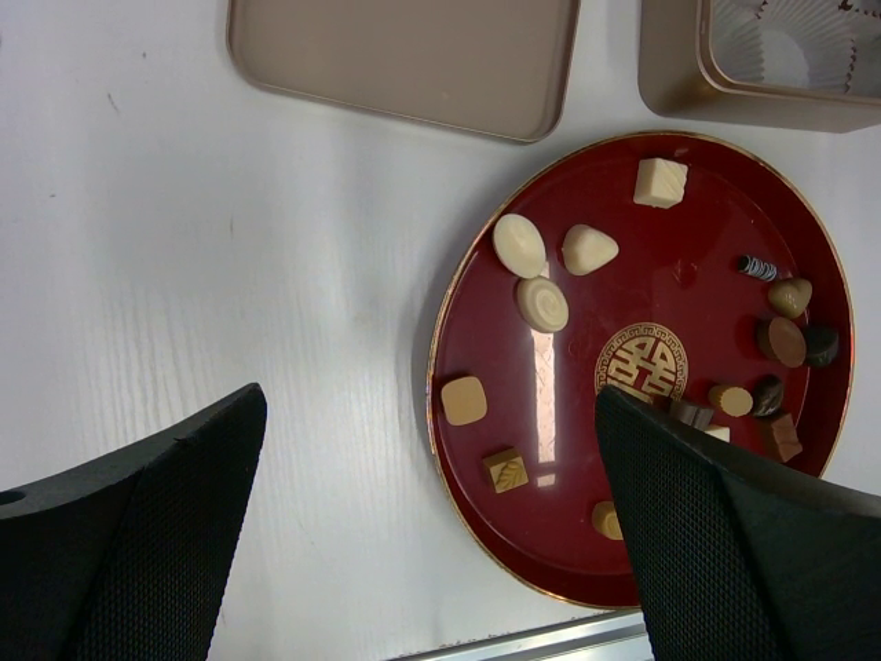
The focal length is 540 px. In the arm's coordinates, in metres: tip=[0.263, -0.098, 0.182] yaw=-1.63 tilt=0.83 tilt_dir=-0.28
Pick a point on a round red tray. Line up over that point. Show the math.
Round red tray: pixel (675, 292)
Going straight down, the gripper lands at: (365, 343)
Offset right in the picture ≈ 0.203 m
Offset up in the picture ≈ 0.030 m
Picture right, in the arm's axes = (cos(yaw), sin(yaw)) = (cos(-1.63), sin(-1.63)) = (-0.059, -0.998)
Picture up, in the arm's axes = (-sin(yaw), cos(yaw)) = (0.998, -0.059)
Move = offset right * picture right + offset up * picture up = 0.203 * (-0.059, -0.998) + 0.030 * (0.998, -0.059) = (0.018, -0.204) m
Goal = tip + move = (0.263, -0.098) + (0.018, -0.204) = (0.281, -0.302) m
Length of the move = sqrt(0.018^2 + (-0.204)^2) = 0.205 m
Lined up before the move (within 0.02 m)? 0.205 >= 0.02, so no
